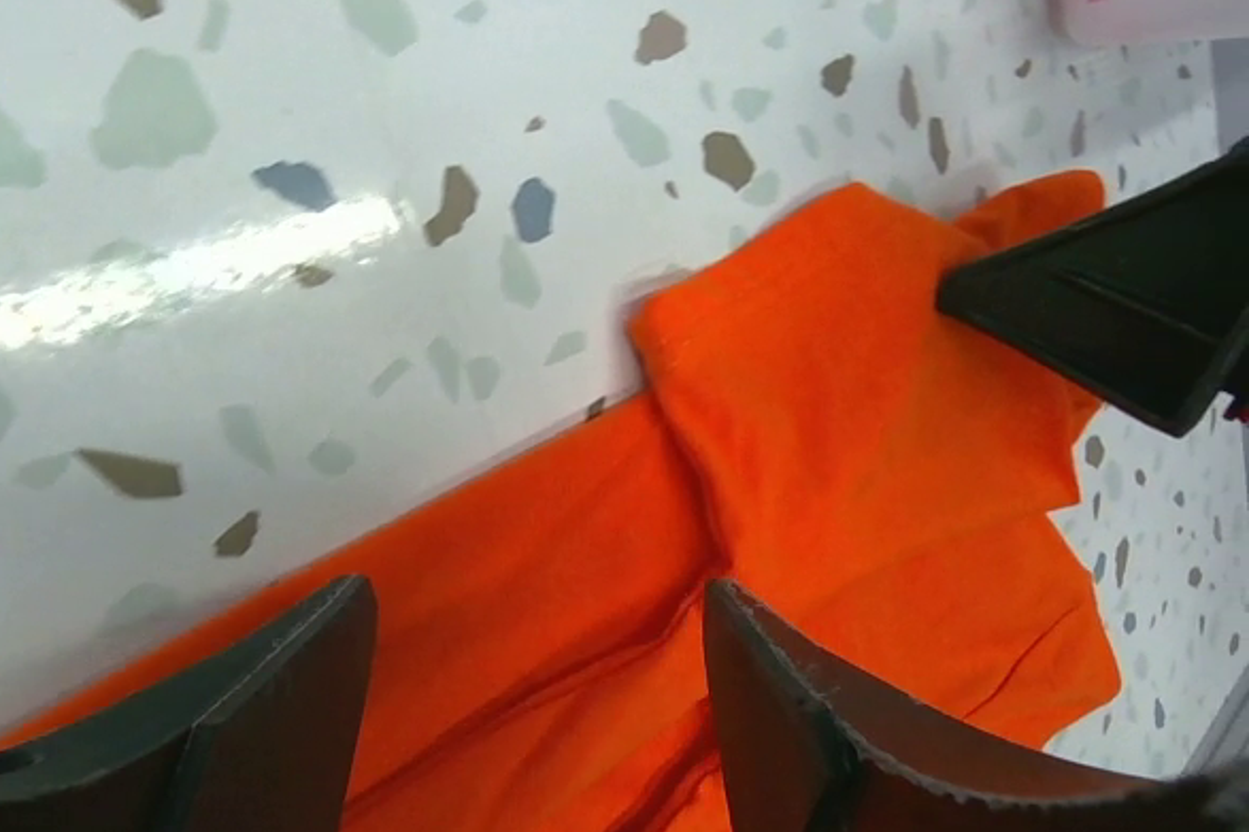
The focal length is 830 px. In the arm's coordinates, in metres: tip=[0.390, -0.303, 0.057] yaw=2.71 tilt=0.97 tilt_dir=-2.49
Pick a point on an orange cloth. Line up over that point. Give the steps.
Orange cloth: at (835, 450)
Spot straight below the gripper: (434, 563)
Gap right in the image ≈ 0.115 m
Gap up in the image ≈ 0.024 m
Image right, in the arm's axes = (cos(yaw), sin(yaw)) = (cos(2.71), sin(2.71)) = (-0.908, 0.418)
Image up, in the arm's axes = (-sin(yaw), cos(yaw)) = (-0.418, -0.908)
Move = gap right × image right + gap up × image up = 0.115 × (-0.908, 0.418) + 0.024 × (-0.418, -0.908) = (-0.114, 0.026) m
Goal = tip + move = (0.390, -0.303) + (-0.114, 0.026) = (0.276, -0.277) m
Distance to move = √((-0.114)² + 0.026²) = 0.117 m
Lined up to begin with (within 0.02 m)? 0.117 ≥ 0.02, so no
